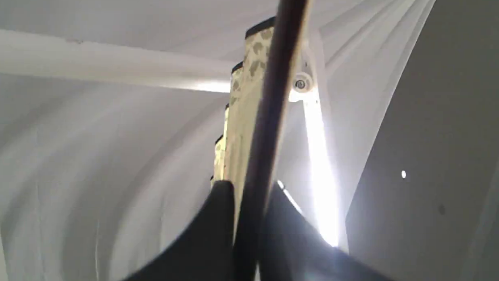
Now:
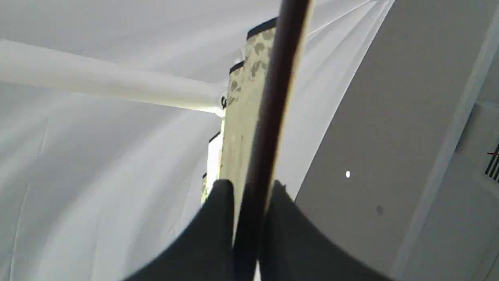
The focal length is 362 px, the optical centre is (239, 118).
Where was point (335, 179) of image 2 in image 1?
[392, 180]
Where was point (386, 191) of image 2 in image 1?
[448, 191]
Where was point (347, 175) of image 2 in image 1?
[403, 175]
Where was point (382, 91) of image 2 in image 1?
[432, 86]
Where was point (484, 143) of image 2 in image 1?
out of view
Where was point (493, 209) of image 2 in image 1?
out of view
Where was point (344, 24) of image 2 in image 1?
[387, 17]
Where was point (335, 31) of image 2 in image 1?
[379, 26]
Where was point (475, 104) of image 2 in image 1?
out of view
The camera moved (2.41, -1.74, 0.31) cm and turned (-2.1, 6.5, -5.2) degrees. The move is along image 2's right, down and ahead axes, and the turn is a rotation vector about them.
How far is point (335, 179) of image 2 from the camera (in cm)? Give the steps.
Match in image 1: (392, 180)
Lens distortion: small
Corrected for the turn = (392, 180) rotated by (2.1, -6.5, 5.2) degrees = (340, 175)
Shift in x = 340 - 335 = 5 px, too small to triangulate
Depth by eye ≈ 361.8 cm
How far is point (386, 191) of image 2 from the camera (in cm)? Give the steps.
Match in image 1: (448, 191)
Lens distortion: small
Corrected for the turn = (448, 191) rotated by (2.1, -6.5, 5.2) degrees = (389, 189)
Shift in x = 389 - 386 = 3 px, too small to triangulate
Depth by eye ≈ 333.0 cm
